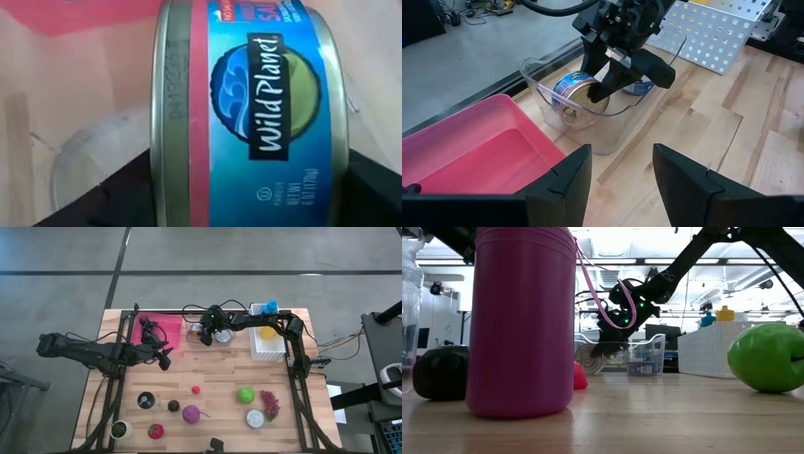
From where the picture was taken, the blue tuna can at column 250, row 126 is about 79 millimeters away.
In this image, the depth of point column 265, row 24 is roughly 88 millimeters.
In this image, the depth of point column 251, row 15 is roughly 91 millimeters.
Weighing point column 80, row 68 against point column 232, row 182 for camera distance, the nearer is point column 232, row 182.
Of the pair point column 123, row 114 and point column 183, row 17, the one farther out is point column 123, row 114.
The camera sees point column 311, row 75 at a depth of 81 millimeters.
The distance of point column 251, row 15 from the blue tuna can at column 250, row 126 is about 31 millimeters.
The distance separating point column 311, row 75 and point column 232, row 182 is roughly 30 millimeters.
